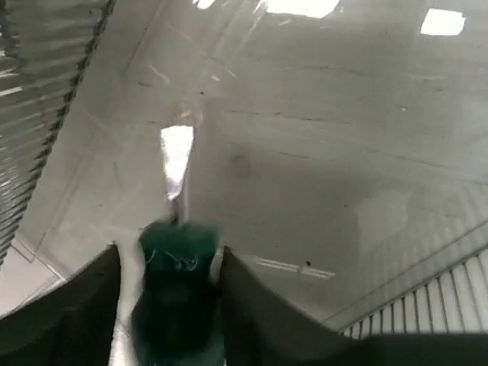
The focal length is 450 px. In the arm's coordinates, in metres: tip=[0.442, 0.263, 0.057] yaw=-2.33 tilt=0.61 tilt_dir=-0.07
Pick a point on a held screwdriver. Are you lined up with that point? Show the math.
Held screwdriver: at (174, 315)
Where the gripper would land, going straight down: (169, 256)
Gap right in the picture ≈ 0.012 m
Gap up in the picture ≈ -0.005 m
Picture right, in the arm's axes = (cos(yaw), sin(yaw)) = (cos(-2.33), sin(-2.33)) = (-0.688, -0.725)
Picture up, in the arm's axes = (-sin(yaw), cos(yaw)) = (0.725, -0.688)
Move = gap right · picture right + gap up · picture up = 0.012 · (-0.688, -0.725) + (-0.005) · (0.725, -0.688) = (-0.012, -0.005) m
New position = tip + move = (0.442, 0.263) + (-0.012, -0.005) = (0.430, 0.258) m
Length of the move = √((-0.012)² + (-0.005)²) = 0.013 m
Lined up (within 0.02 m)? 0.013 < 0.02, so yes
